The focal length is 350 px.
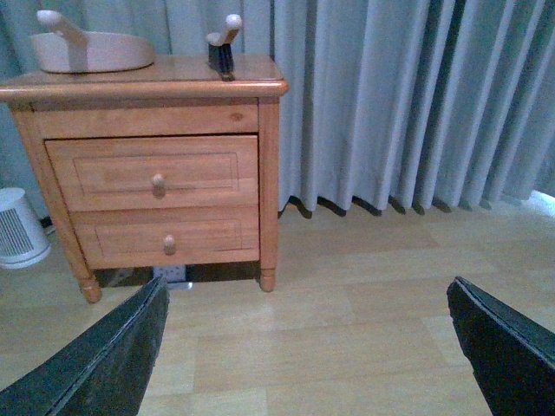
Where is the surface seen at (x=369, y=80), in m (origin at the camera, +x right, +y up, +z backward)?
(0.244, 0.346, -0.905)

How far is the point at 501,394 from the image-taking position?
80 mm

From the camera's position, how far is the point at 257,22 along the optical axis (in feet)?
2.857

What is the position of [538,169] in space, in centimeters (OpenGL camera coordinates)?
(85.6, 13.8, -112.2)

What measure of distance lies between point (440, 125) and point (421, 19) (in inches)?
11.94

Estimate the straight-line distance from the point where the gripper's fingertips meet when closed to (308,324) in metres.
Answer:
0.743

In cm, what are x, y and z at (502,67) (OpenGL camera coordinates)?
(63.2, 40.5, -95.8)

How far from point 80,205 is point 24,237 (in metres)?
0.386

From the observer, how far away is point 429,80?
0.929 metres

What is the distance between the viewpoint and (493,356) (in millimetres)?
82

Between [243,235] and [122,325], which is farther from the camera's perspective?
[243,235]

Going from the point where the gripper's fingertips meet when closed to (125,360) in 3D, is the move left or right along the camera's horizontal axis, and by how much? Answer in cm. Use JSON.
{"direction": "left", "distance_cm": 4.2}

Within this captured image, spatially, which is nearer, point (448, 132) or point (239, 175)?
point (239, 175)

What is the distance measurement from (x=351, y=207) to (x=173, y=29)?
0.764 m

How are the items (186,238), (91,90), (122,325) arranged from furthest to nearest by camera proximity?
(186,238)
(91,90)
(122,325)

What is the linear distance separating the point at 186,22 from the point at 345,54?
1.346 feet

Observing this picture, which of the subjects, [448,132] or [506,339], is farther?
[448,132]

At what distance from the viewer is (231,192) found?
719 millimetres

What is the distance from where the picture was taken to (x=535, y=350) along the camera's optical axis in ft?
0.232

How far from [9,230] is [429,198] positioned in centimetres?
124.2

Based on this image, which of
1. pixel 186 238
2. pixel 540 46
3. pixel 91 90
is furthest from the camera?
pixel 540 46

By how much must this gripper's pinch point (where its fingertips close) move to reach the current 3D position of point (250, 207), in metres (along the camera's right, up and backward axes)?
(-0.066, 0.031, -0.644)

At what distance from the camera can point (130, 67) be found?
2.314 feet

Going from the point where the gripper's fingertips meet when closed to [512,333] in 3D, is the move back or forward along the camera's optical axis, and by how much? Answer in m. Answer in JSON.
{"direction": "back", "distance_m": 0.024}

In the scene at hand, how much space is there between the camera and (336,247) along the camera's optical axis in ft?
3.473

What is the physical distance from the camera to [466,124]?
1.027 metres
